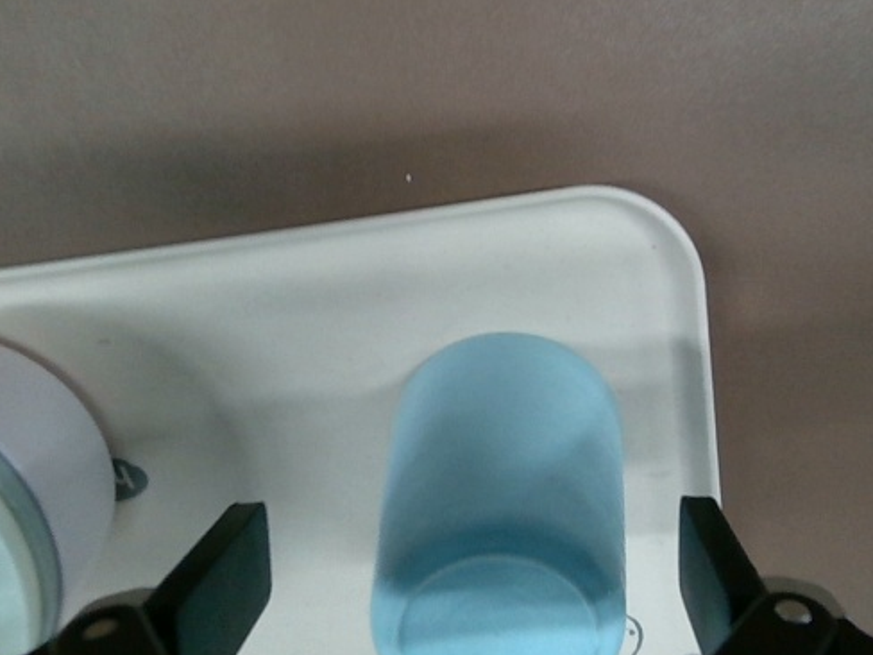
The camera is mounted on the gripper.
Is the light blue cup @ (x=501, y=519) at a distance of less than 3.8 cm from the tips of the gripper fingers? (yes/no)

yes

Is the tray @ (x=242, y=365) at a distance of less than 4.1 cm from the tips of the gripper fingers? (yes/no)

no

